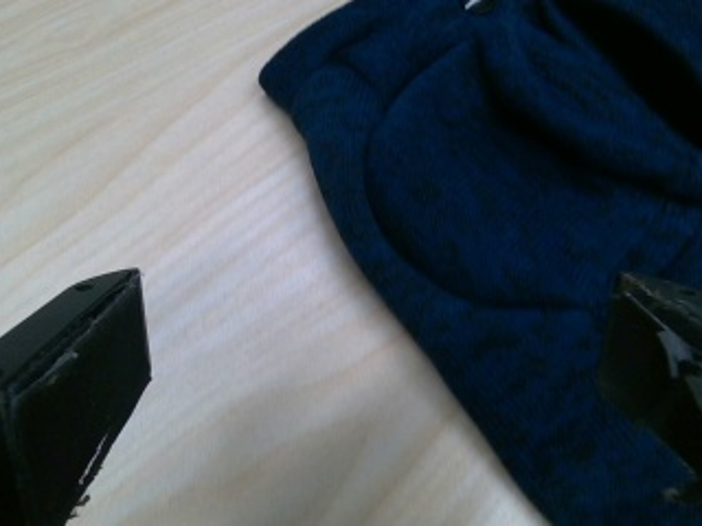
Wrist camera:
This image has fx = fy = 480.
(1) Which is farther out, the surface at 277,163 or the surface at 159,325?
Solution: The surface at 277,163 is deeper.
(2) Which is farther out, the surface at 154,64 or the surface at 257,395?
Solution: The surface at 154,64 is deeper.
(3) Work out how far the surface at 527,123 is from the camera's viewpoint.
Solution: 15.5 cm.
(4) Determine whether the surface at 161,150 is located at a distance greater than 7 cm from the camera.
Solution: yes
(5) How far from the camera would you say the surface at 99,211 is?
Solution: Around 15.3 cm.
